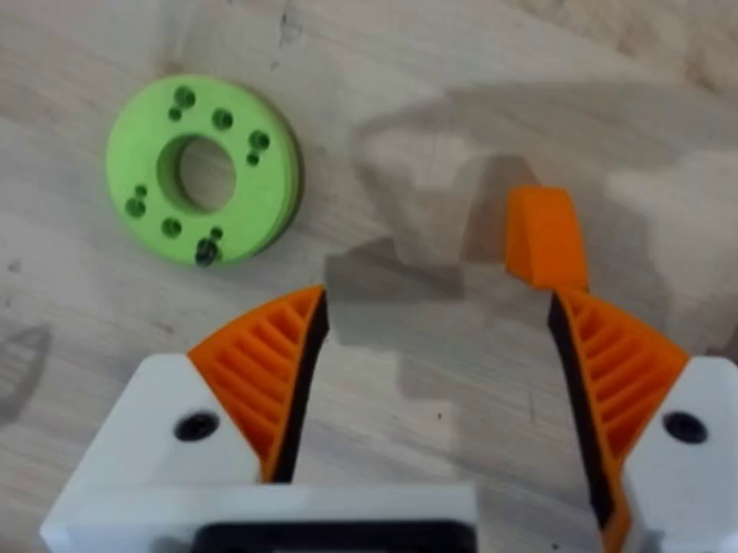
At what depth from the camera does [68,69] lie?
0.29m

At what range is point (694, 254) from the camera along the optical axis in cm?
27.2

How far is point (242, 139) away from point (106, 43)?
8.5 cm

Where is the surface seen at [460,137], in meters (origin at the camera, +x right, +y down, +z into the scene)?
(0.045, -0.068, 0.272)

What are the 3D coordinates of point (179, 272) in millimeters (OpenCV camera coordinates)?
(-99, -2, 307)

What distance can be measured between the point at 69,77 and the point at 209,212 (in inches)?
3.73

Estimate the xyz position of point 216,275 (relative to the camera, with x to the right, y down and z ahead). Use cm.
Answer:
(-8.0, 0.0, 30.5)

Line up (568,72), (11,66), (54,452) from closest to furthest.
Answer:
(568,72) → (11,66) → (54,452)

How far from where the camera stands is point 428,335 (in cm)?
29.9

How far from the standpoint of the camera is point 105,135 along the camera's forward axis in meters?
0.29

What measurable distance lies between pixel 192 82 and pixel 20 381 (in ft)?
0.65

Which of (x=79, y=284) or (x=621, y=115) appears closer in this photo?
(x=621, y=115)

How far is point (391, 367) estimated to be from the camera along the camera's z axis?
0.31m

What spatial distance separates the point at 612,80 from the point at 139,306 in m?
0.27

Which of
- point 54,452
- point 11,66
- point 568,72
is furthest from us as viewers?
point 54,452

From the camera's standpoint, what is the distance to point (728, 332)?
280 mm

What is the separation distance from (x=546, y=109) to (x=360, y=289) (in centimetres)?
13.0

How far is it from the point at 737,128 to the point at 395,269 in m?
0.18

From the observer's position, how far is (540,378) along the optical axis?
0.30 metres

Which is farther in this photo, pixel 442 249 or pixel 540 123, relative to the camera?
pixel 442 249

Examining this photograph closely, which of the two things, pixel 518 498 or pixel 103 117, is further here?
pixel 518 498

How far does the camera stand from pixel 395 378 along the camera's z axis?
308mm

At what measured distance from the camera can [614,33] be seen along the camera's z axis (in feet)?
0.83
